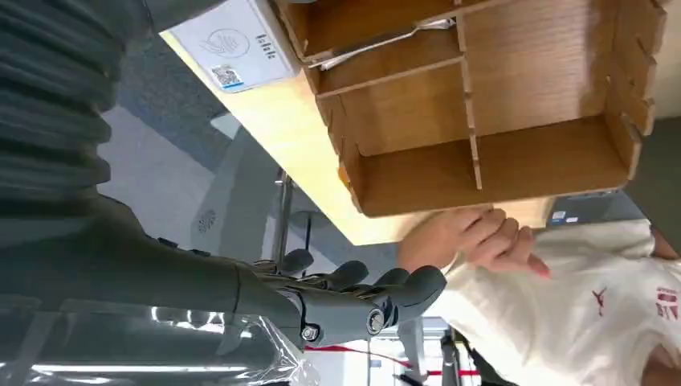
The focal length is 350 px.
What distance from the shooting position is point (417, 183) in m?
0.29

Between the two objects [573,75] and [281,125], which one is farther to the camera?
[281,125]

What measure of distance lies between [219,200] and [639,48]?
3.981 ft

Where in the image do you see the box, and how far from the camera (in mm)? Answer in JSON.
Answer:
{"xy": [482, 97], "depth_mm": 270}

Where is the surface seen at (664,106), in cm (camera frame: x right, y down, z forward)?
(33.6, -9.2, 35.8)

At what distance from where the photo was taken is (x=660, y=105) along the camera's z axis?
1.175 feet

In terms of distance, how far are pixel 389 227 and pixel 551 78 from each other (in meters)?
0.42

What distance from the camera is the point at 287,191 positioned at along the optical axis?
1.69m

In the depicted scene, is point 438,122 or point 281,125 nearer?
point 438,122

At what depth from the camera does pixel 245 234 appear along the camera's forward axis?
1.24 metres

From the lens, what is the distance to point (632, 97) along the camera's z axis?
222 millimetres

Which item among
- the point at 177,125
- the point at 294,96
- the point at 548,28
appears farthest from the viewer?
the point at 177,125

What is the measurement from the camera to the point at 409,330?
130.16 inches

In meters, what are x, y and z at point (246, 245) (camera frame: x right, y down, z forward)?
(-0.337, 0.179, 1.241)

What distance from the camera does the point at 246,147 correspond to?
131.8cm

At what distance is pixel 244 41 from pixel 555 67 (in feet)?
0.77

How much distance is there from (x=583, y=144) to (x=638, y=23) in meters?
0.08

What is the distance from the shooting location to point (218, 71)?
11.84 inches
